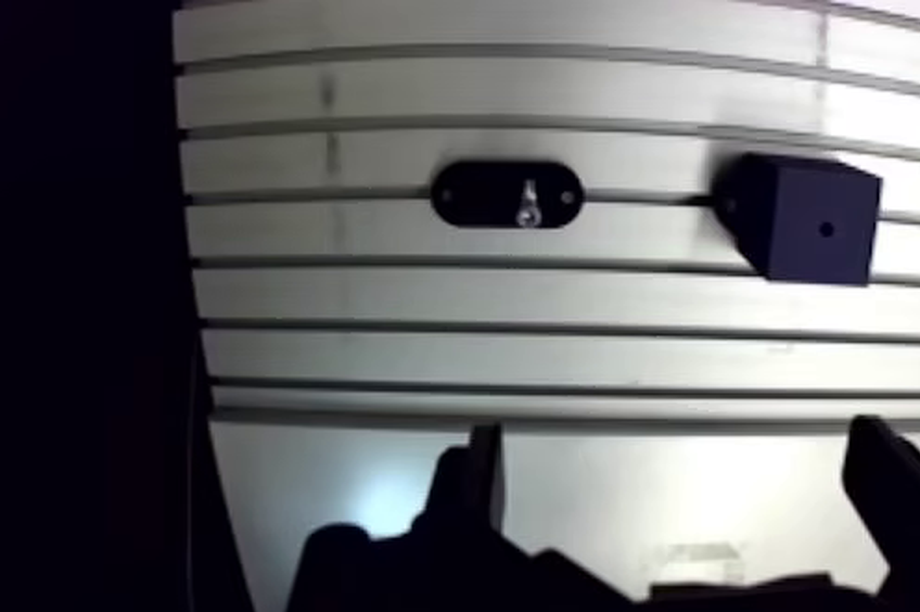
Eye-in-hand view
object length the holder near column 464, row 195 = 107 mm.
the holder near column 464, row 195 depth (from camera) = 471 mm.
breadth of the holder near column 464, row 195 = 46 mm.
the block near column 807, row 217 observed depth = 425 mm.
